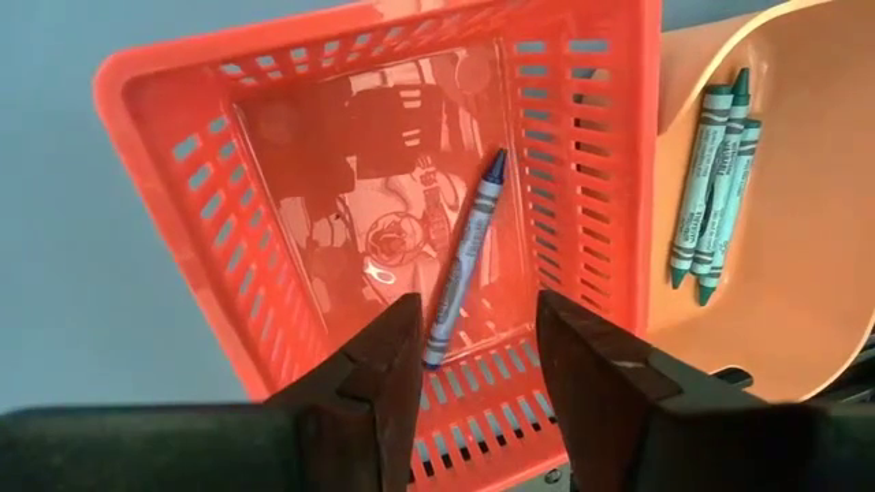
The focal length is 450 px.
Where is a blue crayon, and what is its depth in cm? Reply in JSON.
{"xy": [494, 178], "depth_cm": 16.0}
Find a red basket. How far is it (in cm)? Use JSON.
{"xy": [308, 129], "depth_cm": 13.8}
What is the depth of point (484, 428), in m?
0.17
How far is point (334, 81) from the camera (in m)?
0.14
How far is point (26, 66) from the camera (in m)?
0.11
